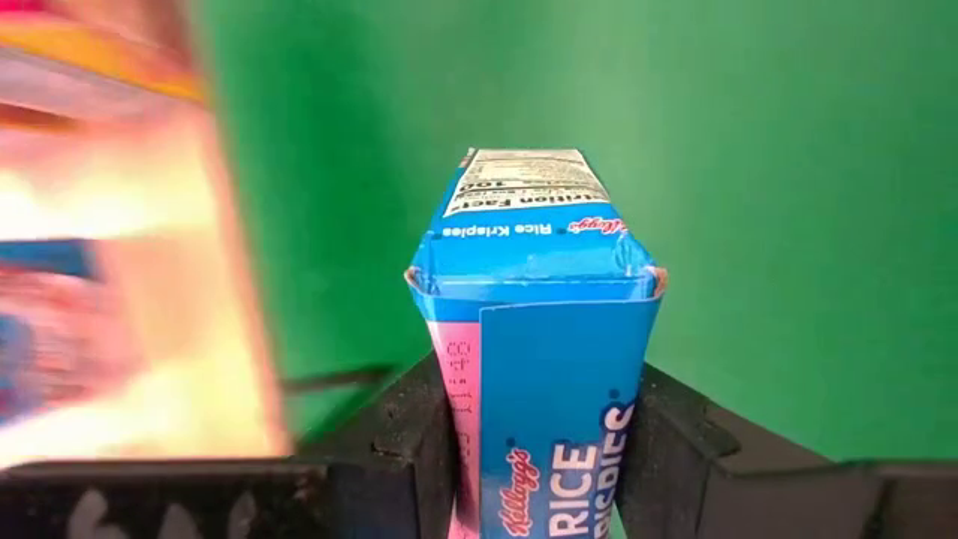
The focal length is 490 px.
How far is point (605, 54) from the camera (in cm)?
30.9
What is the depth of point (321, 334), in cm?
36.5
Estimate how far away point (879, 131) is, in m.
0.288
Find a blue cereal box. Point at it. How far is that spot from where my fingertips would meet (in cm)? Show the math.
Where the fingertips would meet: pixel (528, 359), depth ≈ 11.0 cm
Blue cereal box: pixel (536, 279), depth ≈ 6.6 cm
Forward = object depth − fingertip depth = 6.6 − 11.0 = -4.4 cm
Right of the fingertips ≈ -0.3 cm
Down from the fingertips ≈ -1.8 cm
Total distance = √(forward² + right² + down²) = √((-4.4)² + (-0.3)² + (-1.8)²) = 4.8 cm
